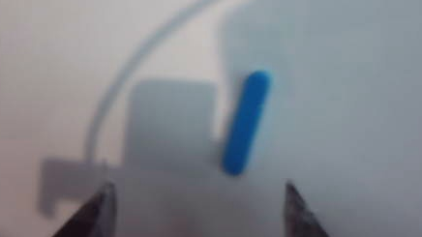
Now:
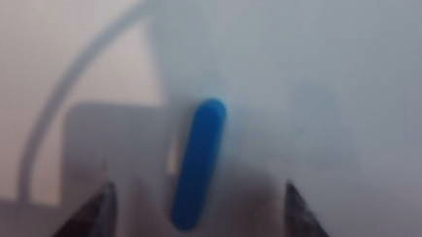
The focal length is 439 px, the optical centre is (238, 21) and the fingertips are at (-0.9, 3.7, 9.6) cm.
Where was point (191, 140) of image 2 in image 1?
[241, 102]
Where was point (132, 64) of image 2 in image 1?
[191, 46]
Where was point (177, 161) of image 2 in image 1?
[228, 121]
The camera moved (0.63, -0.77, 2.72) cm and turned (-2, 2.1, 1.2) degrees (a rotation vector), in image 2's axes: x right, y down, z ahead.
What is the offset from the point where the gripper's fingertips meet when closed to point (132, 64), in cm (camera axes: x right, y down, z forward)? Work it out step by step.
Same point in image 1: (191, 46)
Lens distortion: small
Without the rotation = (191, 46) rotated by (2, -2.1, -1.2) degrees = (175, 32)
Disparity in x = 175 - 132 = 43 px
Pixels from centre = 175 - 238 = -63 px
Depth = (focal length × move right - pixels from centre × move ahead) / disparity = (439 × 0.63 - (-63) × 2.72) / 43 = (276.57 - (-171.36)) / 43 = 447.93 / 43 = 10.4 cm
Right of the camera = (x - centre x) × depth / focal length = (132 - 238) × 10.4 / 439 = -2.5 cm
Down from the camera = (y - centre y) × depth / focal length = (64 - 21) × 10.4 / 439 = 1.0 cm
Offset = (right, down, depth) - fingertips = (-2.5, 1.0, 10.4) - (-0.9, 3.7, 9.6) = (-1.6, -2.7, 0.8) cm
Is that point where the fingertips would close? no
